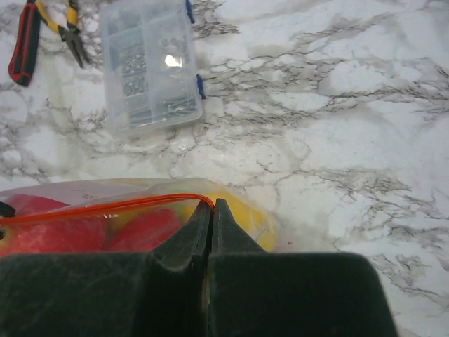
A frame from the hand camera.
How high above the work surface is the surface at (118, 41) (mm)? It's 30 millimetres up.
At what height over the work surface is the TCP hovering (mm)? The drop is 219 millimetres.
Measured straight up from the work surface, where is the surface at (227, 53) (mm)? It's 0 millimetres up.
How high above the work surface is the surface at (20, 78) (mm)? It's 15 millimetres up.
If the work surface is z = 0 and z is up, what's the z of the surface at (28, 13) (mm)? It's 16 millimetres up.
